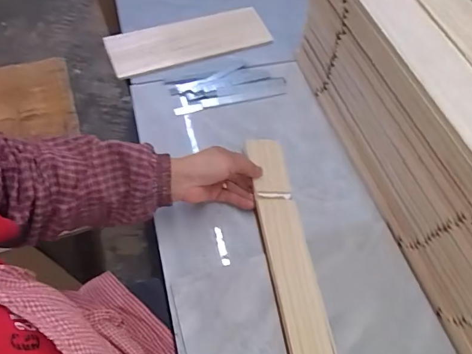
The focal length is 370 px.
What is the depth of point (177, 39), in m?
0.651
